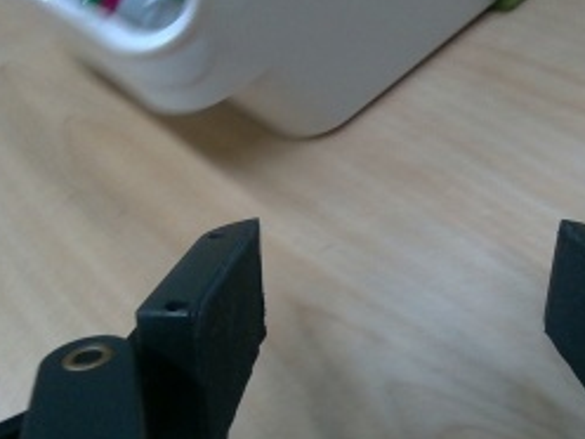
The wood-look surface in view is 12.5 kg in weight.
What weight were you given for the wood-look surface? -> The wood-look surface weighs 12.5 kg.
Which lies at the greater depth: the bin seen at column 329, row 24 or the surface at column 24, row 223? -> the surface at column 24, row 223
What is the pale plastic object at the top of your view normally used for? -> Holding or storing things
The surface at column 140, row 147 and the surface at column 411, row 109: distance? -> approx. 9.5 cm
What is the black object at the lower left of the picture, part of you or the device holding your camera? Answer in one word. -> Gripper
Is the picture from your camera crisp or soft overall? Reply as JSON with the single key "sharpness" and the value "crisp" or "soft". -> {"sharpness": "soft"}
